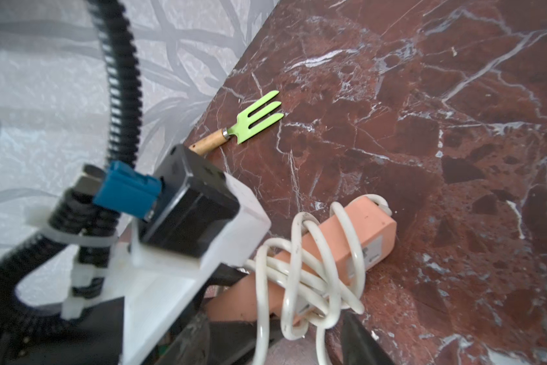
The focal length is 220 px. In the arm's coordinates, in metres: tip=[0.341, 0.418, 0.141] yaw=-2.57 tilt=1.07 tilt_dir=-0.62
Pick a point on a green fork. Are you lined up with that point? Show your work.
Green fork: pixel (218, 137)
Spot straight below the gripper: (357, 321)
Offset right in the image ~ -0.186 m
Offset up in the image ~ 0.265 m
Image right, in the arm's axes = (cos(yaw), sin(yaw)) = (cos(-2.57), sin(-2.57)) = (-0.841, -0.541)
Image up, in the arm's axes = (-sin(yaw), cos(yaw)) = (0.541, -0.841)
Move = offset right * image right + offset up * image up = -0.186 * (-0.841, -0.541) + 0.265 * (0.541, -0.841) = (0.300, -0.122) m
Goal = tip + move = (0.341, 0.418) + (0.300, -0.122) = (0.641, 0.296) m
Length of the move = sqrt(0.300**2 + (-0.122)**2) = 0.324 m
Lined up (within 0.02 m)? 0.324 >= 0.02, so no
